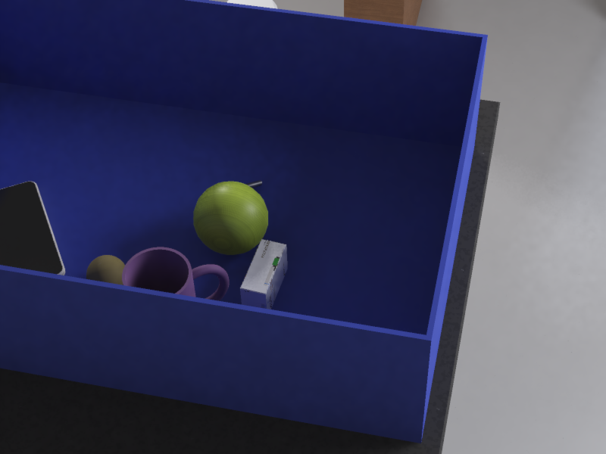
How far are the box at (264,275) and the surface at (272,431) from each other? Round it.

16 centimeters

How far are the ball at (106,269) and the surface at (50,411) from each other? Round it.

16 centimeters

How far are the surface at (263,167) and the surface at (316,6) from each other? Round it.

152 centimeters

